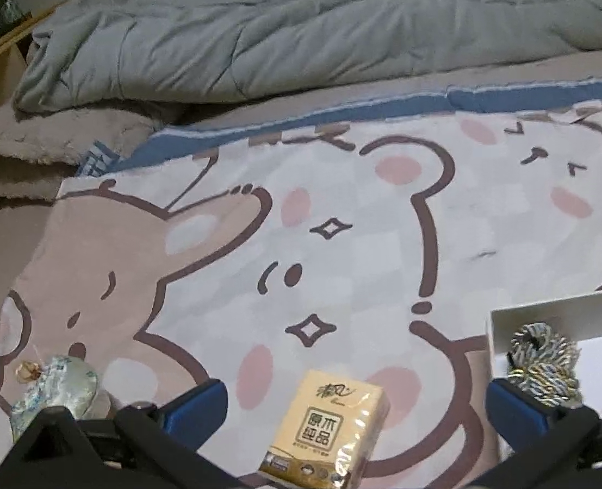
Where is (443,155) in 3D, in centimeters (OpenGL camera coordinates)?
(13.8, 9.1, -37.7)

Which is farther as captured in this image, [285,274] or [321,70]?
[321,70]

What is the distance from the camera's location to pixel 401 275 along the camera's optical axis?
0.977ft

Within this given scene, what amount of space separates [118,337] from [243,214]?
17.0 cm

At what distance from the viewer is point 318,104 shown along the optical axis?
556mm

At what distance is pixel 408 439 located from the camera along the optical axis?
21.2 centimetres

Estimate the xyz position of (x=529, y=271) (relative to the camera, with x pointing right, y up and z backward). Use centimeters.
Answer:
(16.9, -1.8, -26.7)

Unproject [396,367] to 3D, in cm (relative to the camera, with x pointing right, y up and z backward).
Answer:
(6.1, -8.0, -24.8)

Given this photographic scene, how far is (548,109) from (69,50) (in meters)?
0.698

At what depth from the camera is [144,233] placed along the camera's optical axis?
0.443 m

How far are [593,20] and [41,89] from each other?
2.931 feet

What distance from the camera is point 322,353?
0.272m

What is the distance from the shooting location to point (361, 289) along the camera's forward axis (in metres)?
0.299

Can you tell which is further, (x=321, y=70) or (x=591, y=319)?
(x=321, y=70)

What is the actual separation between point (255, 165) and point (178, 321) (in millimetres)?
195

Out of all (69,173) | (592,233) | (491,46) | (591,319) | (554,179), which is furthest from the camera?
(69,173)

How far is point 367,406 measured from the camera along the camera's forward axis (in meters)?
0.211

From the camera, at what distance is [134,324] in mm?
354

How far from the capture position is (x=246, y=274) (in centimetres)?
34.6

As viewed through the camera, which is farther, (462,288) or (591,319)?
(462,288)

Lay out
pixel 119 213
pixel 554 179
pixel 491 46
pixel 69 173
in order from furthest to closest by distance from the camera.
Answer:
pixel 69 173 → pixel 491 46 → pixel 119 213 → pixel 554 179

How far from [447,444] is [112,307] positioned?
0.334m

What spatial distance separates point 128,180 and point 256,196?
0.205 m
